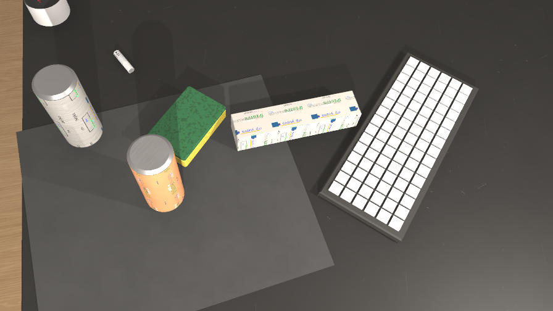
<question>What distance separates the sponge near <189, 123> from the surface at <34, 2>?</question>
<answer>314 millimetres</answer>
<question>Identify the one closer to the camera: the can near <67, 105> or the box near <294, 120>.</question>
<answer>the can</answer>
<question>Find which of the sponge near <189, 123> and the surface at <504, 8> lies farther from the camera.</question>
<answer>the surface at <504, 8></answer>
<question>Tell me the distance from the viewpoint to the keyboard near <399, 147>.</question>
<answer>717 millimetres</answer>
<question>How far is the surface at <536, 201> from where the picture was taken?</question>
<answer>709 millimetres</answer>
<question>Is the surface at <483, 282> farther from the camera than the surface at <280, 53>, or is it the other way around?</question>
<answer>the surface at <280, 53></answer>
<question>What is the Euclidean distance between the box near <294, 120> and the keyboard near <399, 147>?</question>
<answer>164 millimetres</answer>
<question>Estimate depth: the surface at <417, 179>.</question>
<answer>692 millimetres</answer>
